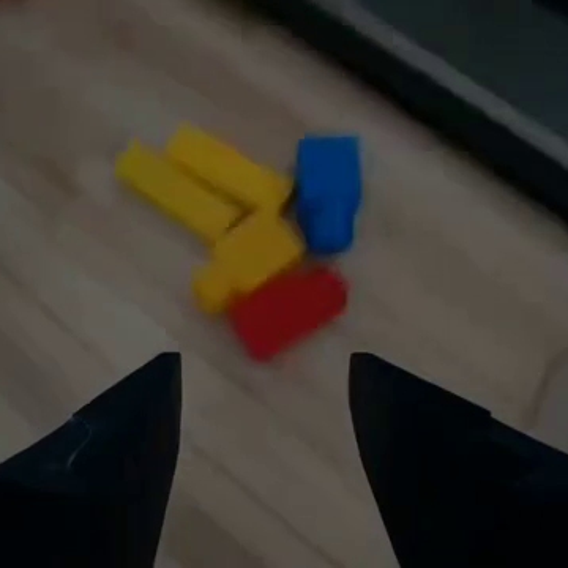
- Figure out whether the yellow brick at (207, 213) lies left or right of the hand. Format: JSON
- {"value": "left"}
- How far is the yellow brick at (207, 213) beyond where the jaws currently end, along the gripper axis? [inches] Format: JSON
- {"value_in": 7.2}
